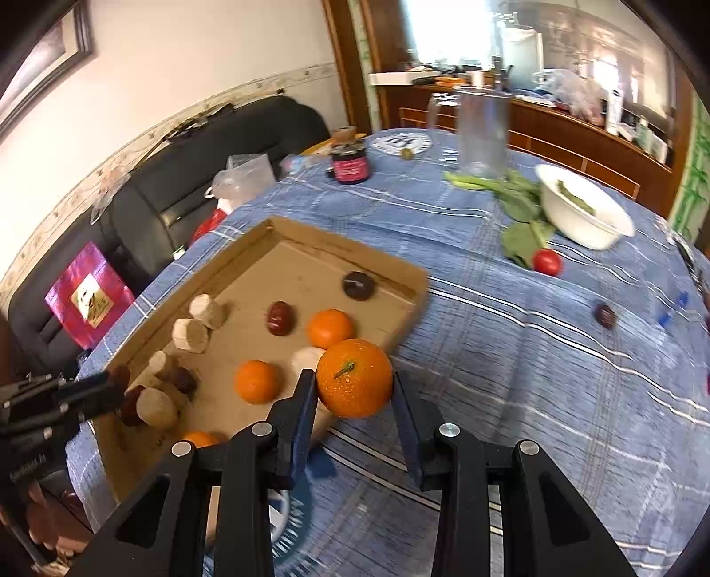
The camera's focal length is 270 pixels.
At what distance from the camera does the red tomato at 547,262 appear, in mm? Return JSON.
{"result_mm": 207}
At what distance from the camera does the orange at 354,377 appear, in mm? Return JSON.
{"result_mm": 105}
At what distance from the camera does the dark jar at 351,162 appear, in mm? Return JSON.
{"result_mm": 364}
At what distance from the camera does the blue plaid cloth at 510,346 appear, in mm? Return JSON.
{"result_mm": 184}
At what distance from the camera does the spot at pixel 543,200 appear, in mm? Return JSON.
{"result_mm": 256}
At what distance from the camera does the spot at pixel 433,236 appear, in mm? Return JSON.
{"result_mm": 258}
